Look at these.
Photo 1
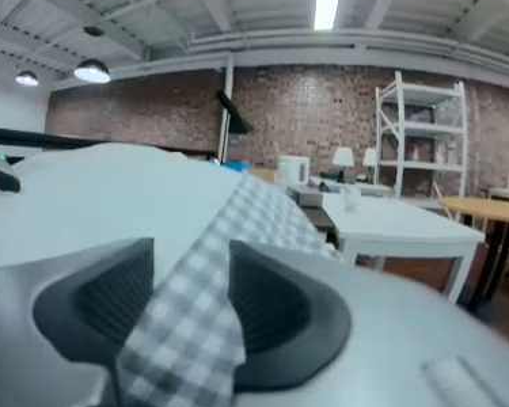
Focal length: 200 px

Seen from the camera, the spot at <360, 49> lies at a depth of 2.40 metres.
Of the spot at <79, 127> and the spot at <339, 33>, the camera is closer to the spot at <339, 33>.
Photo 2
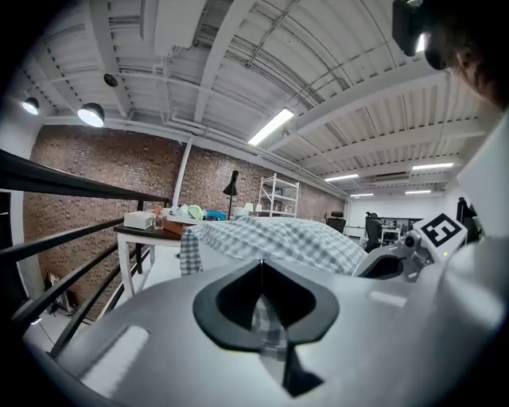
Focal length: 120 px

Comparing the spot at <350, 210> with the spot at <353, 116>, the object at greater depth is the spot at <350, 210>.
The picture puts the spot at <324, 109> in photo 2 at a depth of 1.62 metres.
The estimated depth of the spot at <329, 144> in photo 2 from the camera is 2.88 metres.
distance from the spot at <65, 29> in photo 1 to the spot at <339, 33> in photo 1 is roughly 4.49 metres
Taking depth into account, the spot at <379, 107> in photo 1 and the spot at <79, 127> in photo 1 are 5.92 metres apart.
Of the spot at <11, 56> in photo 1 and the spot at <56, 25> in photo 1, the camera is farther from the spot at <11, 56> in photo 1.
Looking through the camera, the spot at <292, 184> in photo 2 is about 3.40 metres away.
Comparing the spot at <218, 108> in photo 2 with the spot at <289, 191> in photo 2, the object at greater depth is the spot at <289, 191> in photo 2.
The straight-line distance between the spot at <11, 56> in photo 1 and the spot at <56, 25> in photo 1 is 2.72 metres.
